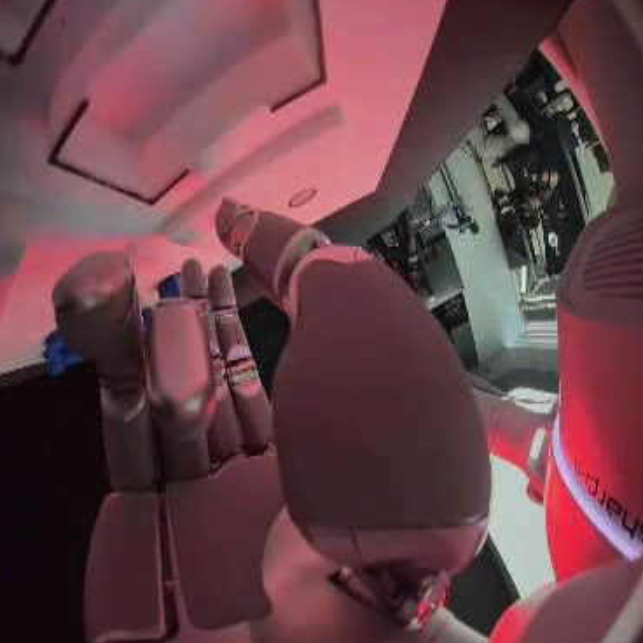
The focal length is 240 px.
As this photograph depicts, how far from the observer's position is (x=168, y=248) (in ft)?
0.420

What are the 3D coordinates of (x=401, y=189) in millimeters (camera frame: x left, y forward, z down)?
(-119, 314, -151)

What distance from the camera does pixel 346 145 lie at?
0.437 feet

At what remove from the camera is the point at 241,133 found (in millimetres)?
82

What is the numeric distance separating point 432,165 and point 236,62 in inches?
12.13

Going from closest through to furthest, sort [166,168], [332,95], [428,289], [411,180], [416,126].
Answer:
[166,168]
[332,95]
[416,126]
[411,180]
[428,289]

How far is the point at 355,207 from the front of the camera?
0.289m

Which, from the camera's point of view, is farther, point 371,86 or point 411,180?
point 411,180

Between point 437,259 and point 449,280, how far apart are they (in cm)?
15.4

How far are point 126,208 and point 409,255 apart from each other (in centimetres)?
67.8

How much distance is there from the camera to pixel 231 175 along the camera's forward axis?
102mm

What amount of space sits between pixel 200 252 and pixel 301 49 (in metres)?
0.146

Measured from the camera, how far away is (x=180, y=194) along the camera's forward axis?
9.4 cm

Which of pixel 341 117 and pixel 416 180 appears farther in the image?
pixel 416 180

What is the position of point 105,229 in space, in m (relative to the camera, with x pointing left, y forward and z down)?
(0.099, 0.076, -0.035)

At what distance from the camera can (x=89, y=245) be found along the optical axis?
76 millimetres

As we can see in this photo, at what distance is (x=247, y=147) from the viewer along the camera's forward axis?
0.303ft
